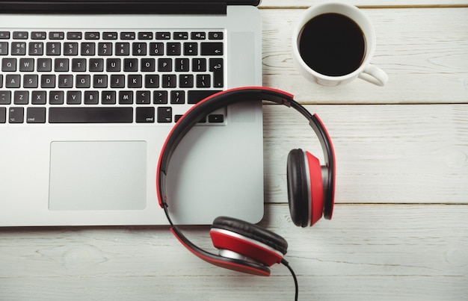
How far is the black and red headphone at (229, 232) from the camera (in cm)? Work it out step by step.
Edges: (284, 91), (213, 265)
True size across the line of sight ≈ 22.8 cm
Apparent size = √((284 - 213)² + (265 - 91)²) = 188 px
Focal length ≈ 380 px
Depth = focal length · true size / apparent size = 380 · 22.8 / 188 = 46.1 cm
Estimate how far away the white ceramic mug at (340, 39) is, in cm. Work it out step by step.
Edges: (292, 43), (375, 43)
True size across the line of sight ≈ 11.2 cm
Apparent size = 375 - 292 = 83 px
Depth = focal length · true size / apparent size = 380 · 11.2 / 83 = 51.3 cm
